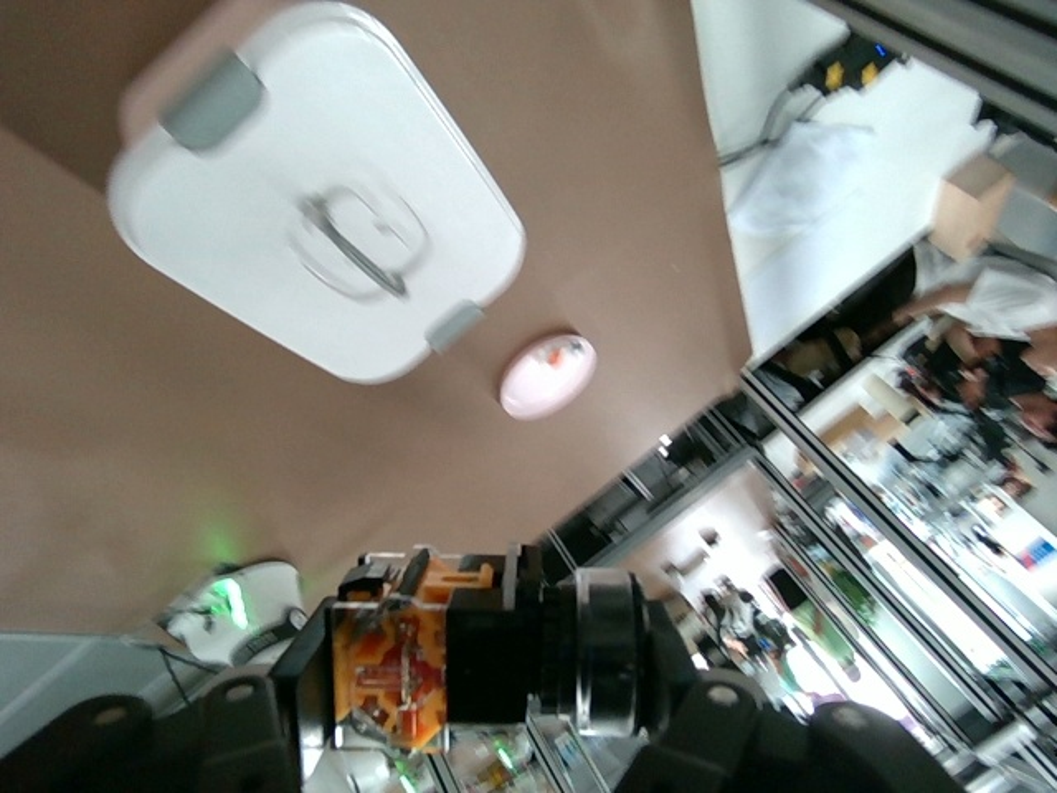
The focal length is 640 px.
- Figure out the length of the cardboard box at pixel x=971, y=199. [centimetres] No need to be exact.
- Around 25 centimeters
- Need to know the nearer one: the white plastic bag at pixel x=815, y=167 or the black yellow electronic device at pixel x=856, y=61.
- The black yellow electronic device
